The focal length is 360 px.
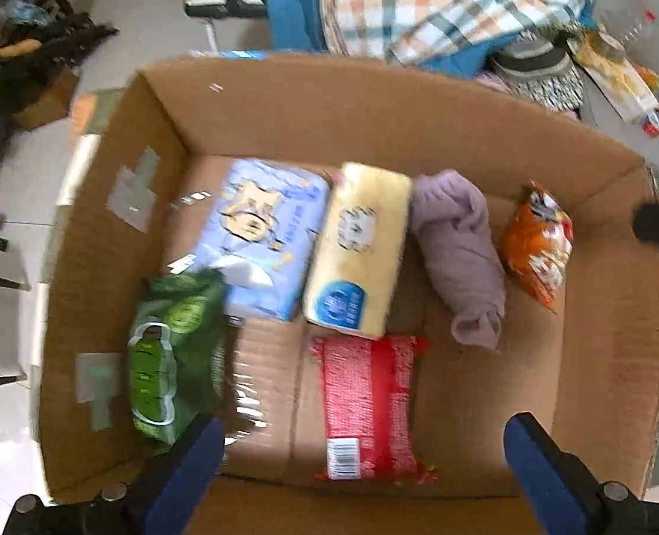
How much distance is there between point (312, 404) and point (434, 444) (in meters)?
0.090

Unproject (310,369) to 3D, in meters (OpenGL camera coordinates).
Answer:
(-0.013, -0.068, -0.232)

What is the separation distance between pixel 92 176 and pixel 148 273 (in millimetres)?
90

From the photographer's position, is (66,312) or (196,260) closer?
(66,312)

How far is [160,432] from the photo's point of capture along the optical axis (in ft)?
0.563

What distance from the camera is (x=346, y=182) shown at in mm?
196

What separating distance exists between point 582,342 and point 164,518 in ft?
0.879

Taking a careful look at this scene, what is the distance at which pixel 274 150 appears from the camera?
25.1 cm

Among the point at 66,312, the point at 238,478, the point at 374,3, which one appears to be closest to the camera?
the point at 66,312

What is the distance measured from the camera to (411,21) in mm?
589

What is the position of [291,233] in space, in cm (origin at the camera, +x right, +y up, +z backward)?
(-2.3, 2.0, -21.3)

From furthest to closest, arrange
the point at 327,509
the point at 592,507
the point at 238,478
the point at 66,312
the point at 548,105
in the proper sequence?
the point at 548,105 → the point at 238,478 → the point at 327,509 → the point at 66,312 → the point at 592,507

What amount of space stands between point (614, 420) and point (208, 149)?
1.119 feet

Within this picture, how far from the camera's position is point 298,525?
0.517 ft

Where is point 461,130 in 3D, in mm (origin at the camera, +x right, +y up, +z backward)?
(78, 85, -197)

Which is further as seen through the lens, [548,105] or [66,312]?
[548,105]

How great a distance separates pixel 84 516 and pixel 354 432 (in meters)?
0.166

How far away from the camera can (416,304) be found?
0.241 m

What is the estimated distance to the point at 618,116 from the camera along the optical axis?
63.4 centimetres

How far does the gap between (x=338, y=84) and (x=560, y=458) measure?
194mm

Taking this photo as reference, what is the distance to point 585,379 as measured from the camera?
0.197 meters

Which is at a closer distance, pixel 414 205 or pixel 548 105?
pixel 414 205

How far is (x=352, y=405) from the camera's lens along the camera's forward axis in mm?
202
